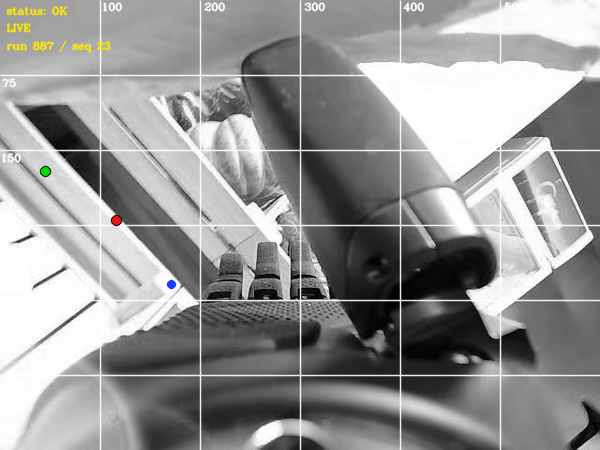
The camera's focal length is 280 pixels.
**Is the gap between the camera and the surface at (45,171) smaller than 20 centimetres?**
No

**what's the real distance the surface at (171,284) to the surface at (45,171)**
26.8 centimetres

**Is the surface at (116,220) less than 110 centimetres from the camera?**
Yes

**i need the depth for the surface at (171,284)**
49.6 centimetres

